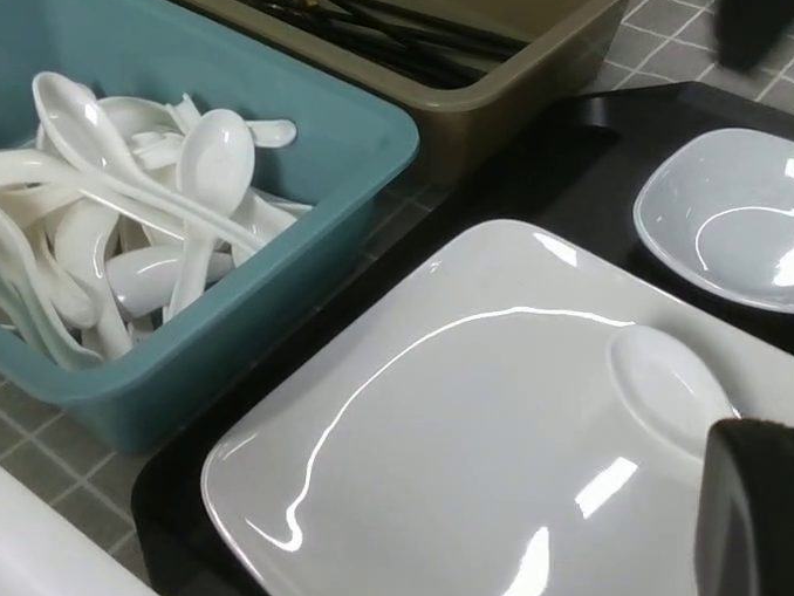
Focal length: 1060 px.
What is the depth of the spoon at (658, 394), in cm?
47.0
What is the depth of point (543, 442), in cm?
47.7
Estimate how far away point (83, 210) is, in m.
0.542
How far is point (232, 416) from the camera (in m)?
0.492
